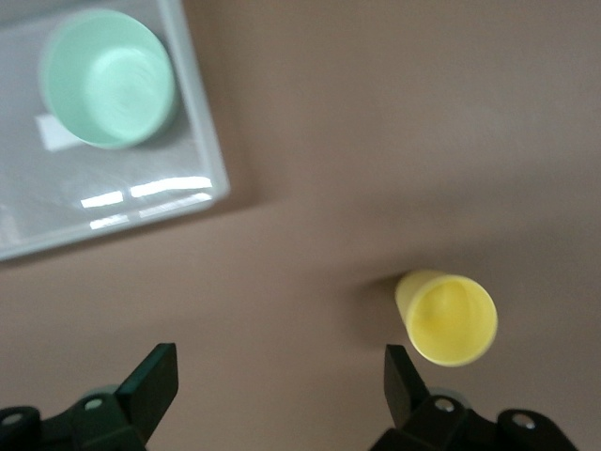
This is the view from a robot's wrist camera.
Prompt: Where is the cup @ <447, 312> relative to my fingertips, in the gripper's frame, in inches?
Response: Move the gripper 6.2 inches right, 1.6 inches down and 8.1 inches forward.

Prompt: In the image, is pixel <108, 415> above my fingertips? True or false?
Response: False.

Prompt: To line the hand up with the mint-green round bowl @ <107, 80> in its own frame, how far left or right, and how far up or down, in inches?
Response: Go 7.5 inches left and 7.7 inches up.

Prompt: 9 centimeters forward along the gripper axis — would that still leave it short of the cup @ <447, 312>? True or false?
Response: True.

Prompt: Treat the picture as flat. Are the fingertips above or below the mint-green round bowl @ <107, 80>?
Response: The fingertips appear below the mint-green round bowl @ <107, 80> in the picture.

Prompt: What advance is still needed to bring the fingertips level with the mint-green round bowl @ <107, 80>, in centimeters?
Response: 22.4 centimeters along the approach axis.

